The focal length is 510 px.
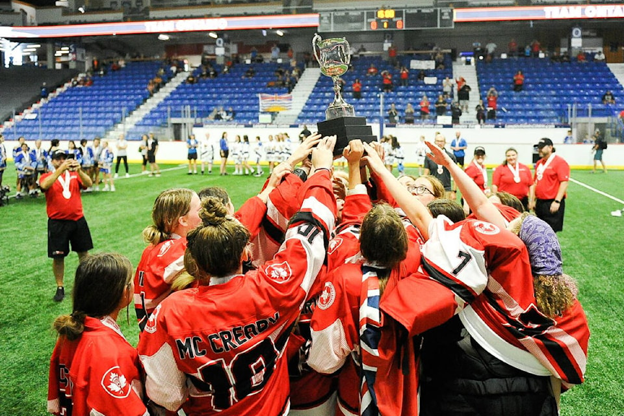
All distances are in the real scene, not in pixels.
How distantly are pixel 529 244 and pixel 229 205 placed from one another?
5.28 ft

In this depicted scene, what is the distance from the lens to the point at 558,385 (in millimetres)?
2213

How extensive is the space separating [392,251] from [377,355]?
1.34ft

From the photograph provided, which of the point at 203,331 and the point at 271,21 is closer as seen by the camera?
the point at 203,331

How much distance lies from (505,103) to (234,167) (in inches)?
581

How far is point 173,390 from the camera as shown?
2.02 meters

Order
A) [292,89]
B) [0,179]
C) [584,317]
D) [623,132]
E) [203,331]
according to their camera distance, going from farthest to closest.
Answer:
1. [292,89]
2. [623,132]
3. [0,179]
4. [584,317]
5. [203,331]

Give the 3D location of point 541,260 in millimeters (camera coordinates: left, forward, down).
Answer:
(-934, 2074, 215)

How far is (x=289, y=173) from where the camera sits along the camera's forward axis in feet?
9.07

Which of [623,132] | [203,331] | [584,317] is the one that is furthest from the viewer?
[623,132]

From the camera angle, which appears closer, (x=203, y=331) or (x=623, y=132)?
(x=203, y=331)

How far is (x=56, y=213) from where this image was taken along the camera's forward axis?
6281 millimetres

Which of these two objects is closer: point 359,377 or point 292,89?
point 359,377

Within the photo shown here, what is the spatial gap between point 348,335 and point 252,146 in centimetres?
2309

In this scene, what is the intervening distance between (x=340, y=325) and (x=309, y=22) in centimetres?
3066

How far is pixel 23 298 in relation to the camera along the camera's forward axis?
641cm

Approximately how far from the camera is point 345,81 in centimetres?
3109

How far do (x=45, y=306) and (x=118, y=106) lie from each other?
2782cm

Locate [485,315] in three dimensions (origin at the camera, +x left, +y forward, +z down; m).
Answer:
(-0.72, 2.10, 0.44)

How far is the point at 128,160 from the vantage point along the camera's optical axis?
88.1 feet

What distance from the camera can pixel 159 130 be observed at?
27.2m

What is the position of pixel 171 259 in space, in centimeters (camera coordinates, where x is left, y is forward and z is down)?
(74, 269, 27)

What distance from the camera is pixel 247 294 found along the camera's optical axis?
1.97 metres
